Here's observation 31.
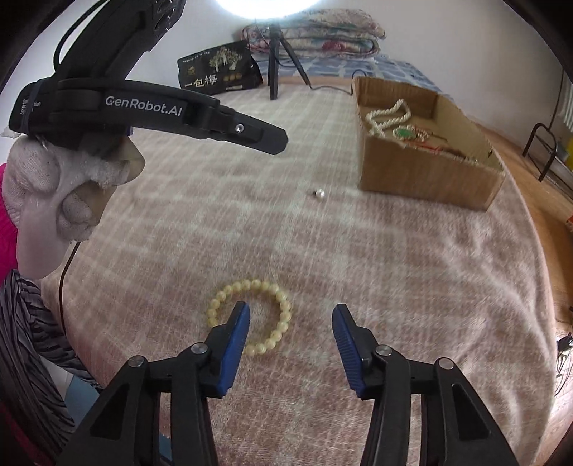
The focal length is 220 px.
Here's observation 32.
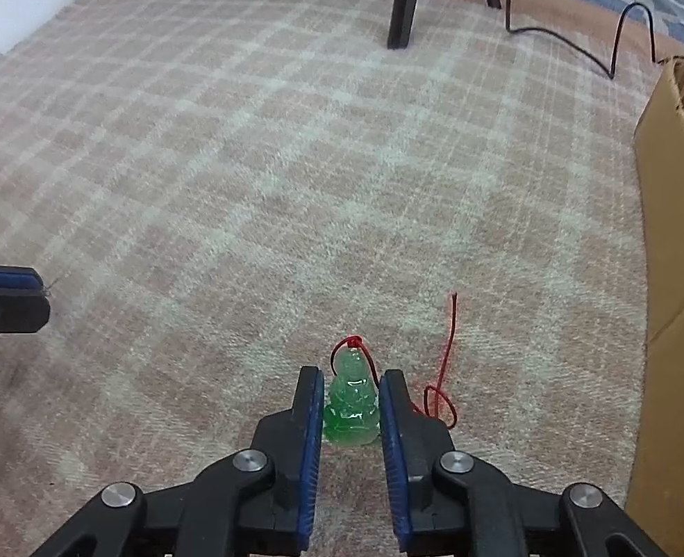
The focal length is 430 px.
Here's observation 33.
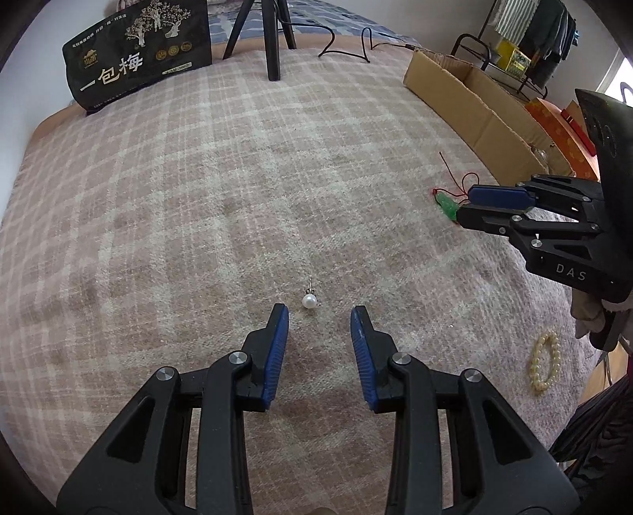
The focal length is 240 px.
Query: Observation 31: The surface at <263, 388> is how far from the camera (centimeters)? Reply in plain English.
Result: From where the picture was taken, the surface at <263, 388> is about 12.5 cm away.
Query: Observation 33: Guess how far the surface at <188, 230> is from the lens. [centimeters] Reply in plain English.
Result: The surface at <188, 230> appears at a camera distance of 15.1 cm.
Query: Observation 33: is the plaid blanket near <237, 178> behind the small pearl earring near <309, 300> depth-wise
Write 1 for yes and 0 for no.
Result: 1
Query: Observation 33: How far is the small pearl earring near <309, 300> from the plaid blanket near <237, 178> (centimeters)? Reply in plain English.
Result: The segment joining the small pearl earring near <309, 300> and the plaid blanket near <237, 178> has a length of 10.7 cm.
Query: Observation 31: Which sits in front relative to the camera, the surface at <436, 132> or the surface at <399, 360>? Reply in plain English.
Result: Of the surface at <399, 360> and the surface at <436, 132>, the one nearer the lens is the surface at <399, 360>.
